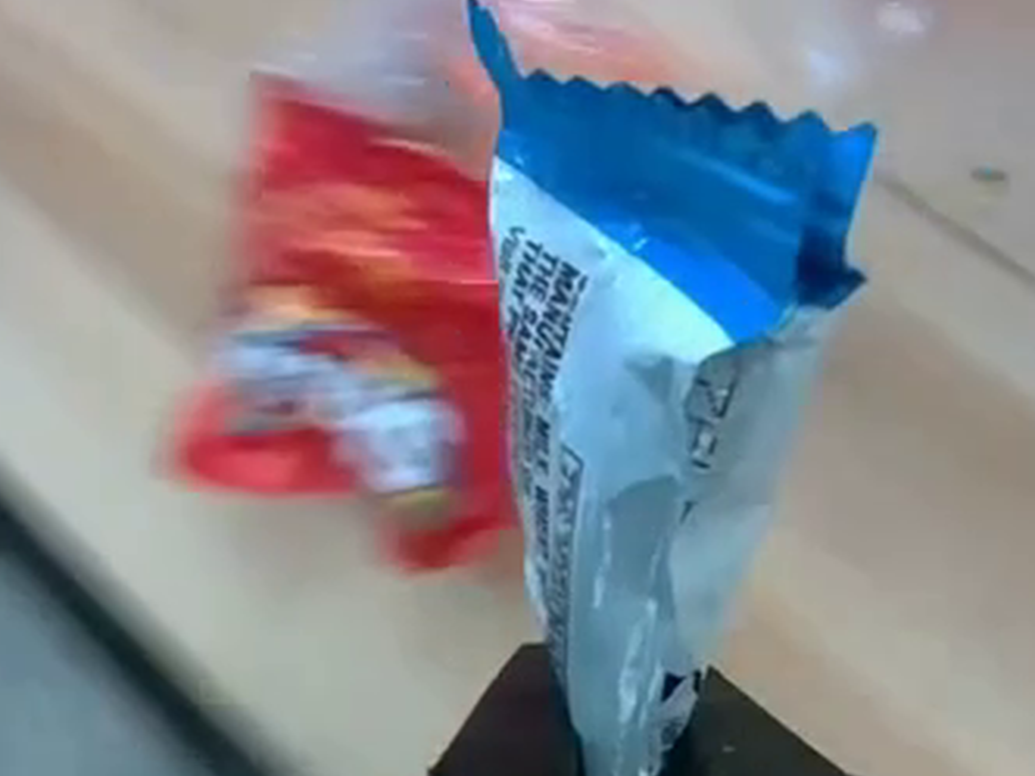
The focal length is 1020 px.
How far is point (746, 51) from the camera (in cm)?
12.9
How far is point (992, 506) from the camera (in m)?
0.127
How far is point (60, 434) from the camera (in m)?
0.220
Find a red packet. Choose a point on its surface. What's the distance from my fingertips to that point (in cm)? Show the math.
Where the fingertips would meet: at (641, 708), depth ≈ 10.9 cm
Red packet: at (350, 391), depth ≈ 15.5 cm
Ahead = object depth - fingertip depth = 15.5 - 10.9 = 4.6 cm
Right of the fingertips ≈ -4.0 cm
Down from the fingertips ≈ -4.0 cm
Total distance = sqrt(ahead^2 + right^2 + down^2) = sqrt(4.6^2 + (-4.0)^2 + (-4.0)^2) = 7.3 cm
